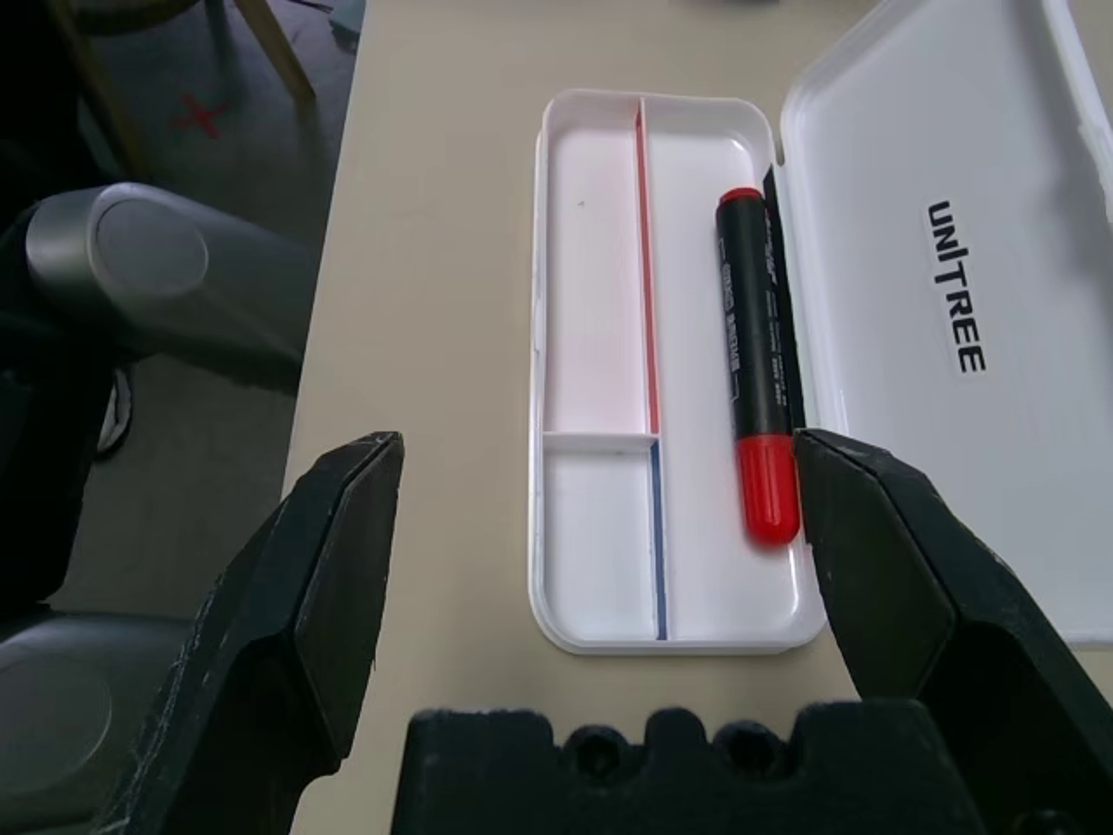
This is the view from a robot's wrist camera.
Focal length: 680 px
[request] The marker width? Answer in centimeters. Tell me briefly.
[reply] Probably around 1.7 cm.
[request] Compute the depth of the marker in camera coordinates. Answer in centimeters. Tell me briefly.
[reply] 21.9 cm or so.
